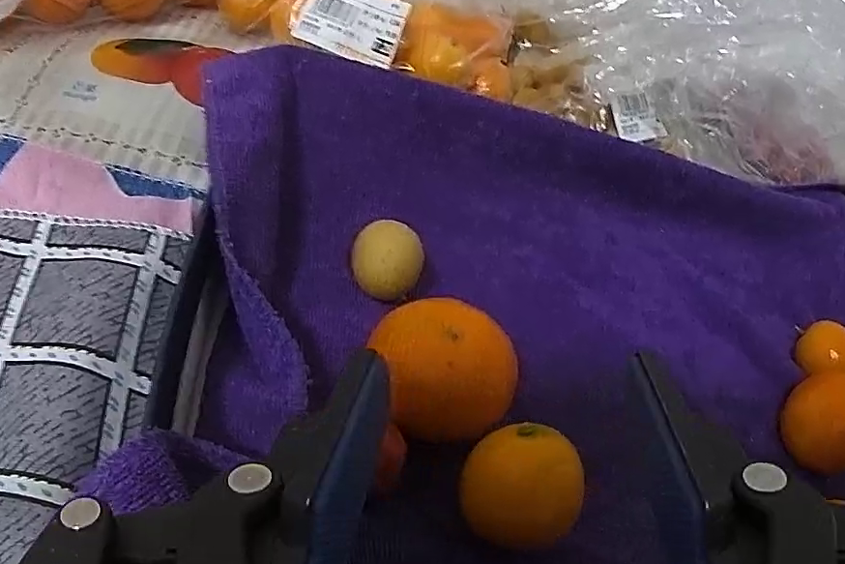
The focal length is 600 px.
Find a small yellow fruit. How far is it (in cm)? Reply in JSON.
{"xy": [390, 254], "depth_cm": 18.0}
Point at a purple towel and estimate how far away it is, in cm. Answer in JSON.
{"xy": [594, 245], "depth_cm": 25.8}
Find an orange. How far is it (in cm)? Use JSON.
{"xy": [524, 481], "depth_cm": 12.8}
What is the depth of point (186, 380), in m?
0.124
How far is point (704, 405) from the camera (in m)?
0.212
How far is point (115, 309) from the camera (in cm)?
14.2
